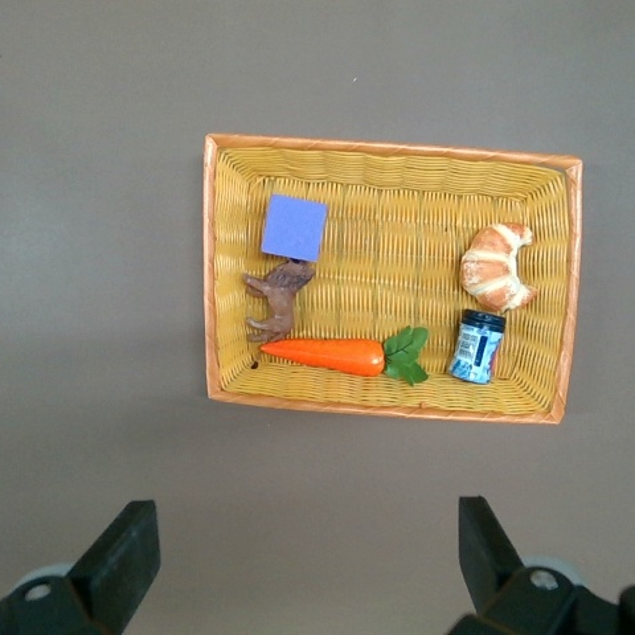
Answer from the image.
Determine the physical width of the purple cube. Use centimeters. 5.9 centimeters
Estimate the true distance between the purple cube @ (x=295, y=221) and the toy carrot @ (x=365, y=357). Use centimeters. 17.1 centimeters
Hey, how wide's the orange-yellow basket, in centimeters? 39.8 centimeters
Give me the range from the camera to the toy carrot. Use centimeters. 58.4 centimeters
